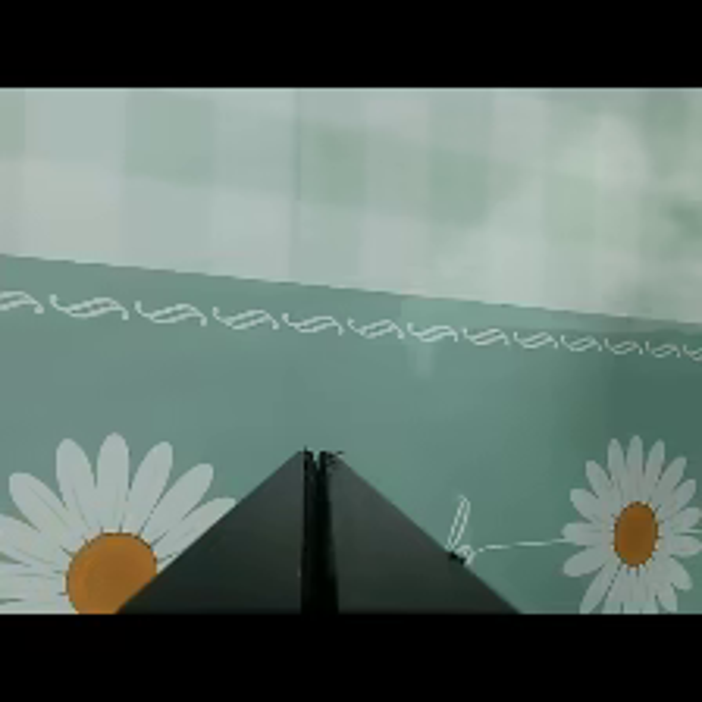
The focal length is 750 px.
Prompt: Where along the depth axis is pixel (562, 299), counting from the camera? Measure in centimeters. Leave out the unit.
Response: 42.8

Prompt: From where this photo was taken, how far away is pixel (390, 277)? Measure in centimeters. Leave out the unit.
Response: 37.7

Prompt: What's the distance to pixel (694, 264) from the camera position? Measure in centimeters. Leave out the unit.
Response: 47.5

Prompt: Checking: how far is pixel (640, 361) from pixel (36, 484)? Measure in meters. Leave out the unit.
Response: 0.347

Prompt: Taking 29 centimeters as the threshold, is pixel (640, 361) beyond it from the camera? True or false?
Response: true

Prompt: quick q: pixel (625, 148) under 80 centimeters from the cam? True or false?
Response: true

